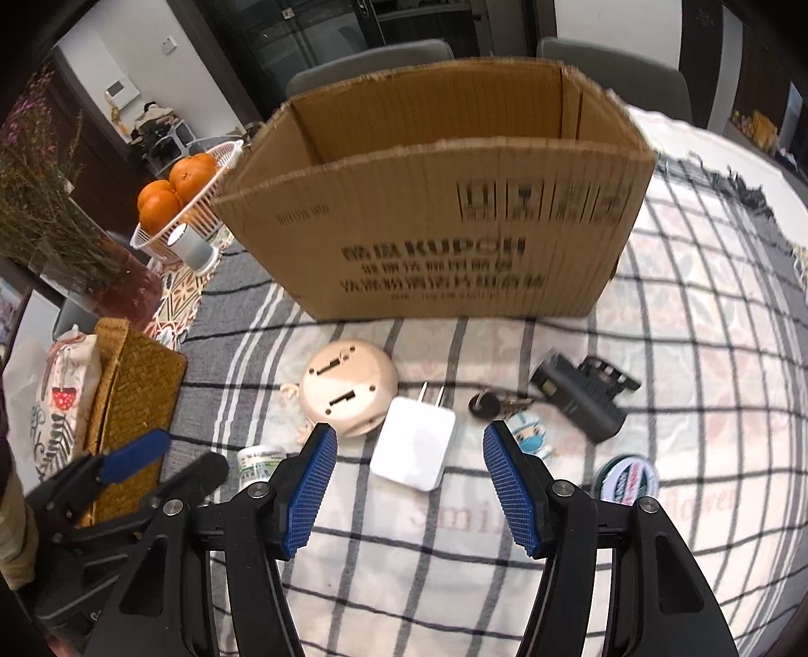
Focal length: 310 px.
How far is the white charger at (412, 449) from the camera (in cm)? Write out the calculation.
Real span ~ 5.5 cm
Opposite edges: (401, 484), (428, 403)
Apparent span = sqrt((428 - 401)**2 + (484 - 403)**2) = 85 px
Distance from the camera = focal length * real span / apparent span = 310 * 5.5 / 85 = 20.1 cm
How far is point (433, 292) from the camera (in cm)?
20.3
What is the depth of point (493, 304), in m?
0.21
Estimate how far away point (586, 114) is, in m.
0.14
